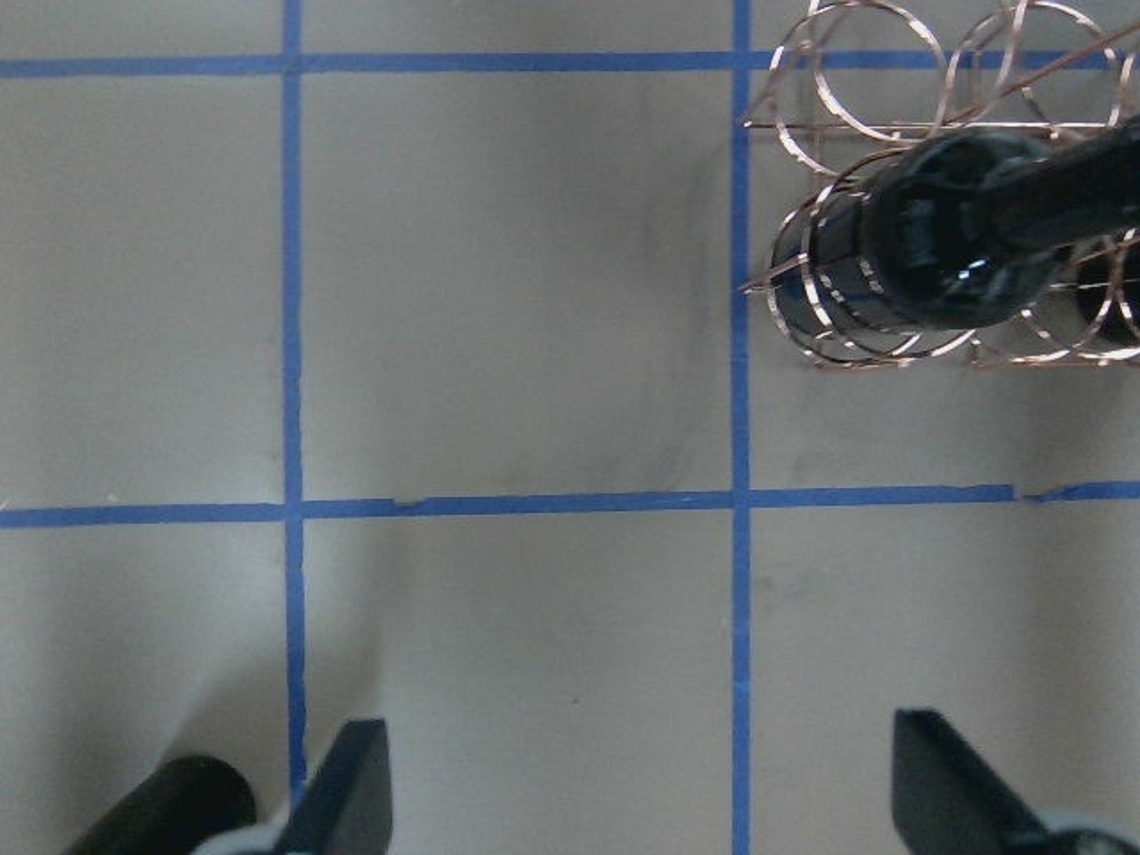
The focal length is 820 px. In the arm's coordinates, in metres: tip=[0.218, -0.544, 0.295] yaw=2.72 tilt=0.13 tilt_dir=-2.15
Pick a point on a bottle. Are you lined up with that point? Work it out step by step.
Bottle: at (948, 241)
Going straight down, the gripper lands at: (587, 550)
Gap right in the image: about 0.115 m
Gap up in the image: about 0.124 m
Image right, in the arm's axes = (cos(yaw), sin(yaw)) = (cos(2.72), sin(2.72)) = (-0.912, 0.409)
Image up, in the arm's axes = (-sin(yaw), cos(yaw)) = (-0.409, -0.912)
Move = gap right * image right + gap up * image up = 0.115 * (-0.912, 0.409) + 0.124 * (-0.409, -0.912) = (-0.156, -0.066) m
Target = tip + move = (0.218, -0.544) + (-0.156, -0.066) = (0.062, -0.610) m
Distance to move = sqrt((-0.156)^2 + (-0.066)^2) = 0.169 m
Lined up (within 0.02 m)? 0.169 >= 0.02, so no
